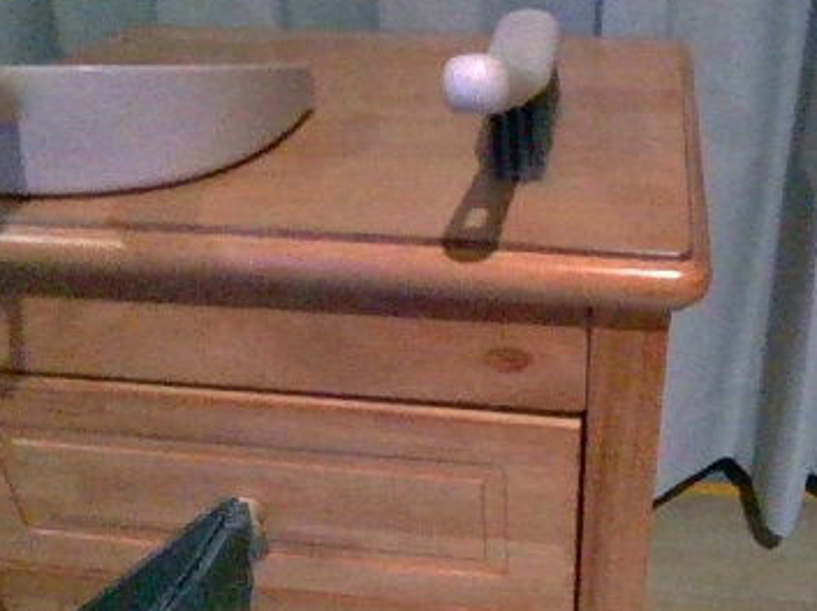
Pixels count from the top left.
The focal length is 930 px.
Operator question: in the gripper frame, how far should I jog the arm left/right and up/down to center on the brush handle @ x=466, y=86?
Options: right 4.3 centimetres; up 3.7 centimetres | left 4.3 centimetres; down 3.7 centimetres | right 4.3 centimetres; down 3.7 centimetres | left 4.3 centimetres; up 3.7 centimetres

left 4.3 centimetres; down 3.7 centimetres

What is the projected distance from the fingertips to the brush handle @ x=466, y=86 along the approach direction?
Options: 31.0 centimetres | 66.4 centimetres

31.0 centimetres

